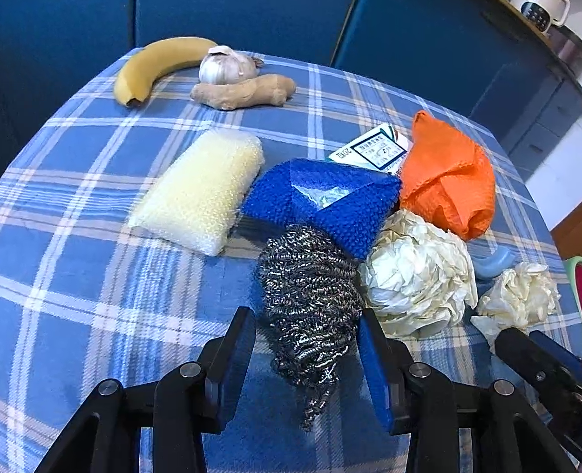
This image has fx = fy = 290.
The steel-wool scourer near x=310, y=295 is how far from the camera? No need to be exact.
11 centimetres.

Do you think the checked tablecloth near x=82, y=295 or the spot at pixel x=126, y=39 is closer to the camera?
The checked tablecloth near x=82, y=295.

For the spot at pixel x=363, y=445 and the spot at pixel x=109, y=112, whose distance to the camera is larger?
The spot at pixel x=109, y=112.

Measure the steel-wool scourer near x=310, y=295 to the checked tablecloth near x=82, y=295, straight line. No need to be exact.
11 centimetres.

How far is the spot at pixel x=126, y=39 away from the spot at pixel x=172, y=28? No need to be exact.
8 centimetres.

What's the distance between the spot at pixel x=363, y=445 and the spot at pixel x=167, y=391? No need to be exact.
9 centimetres.

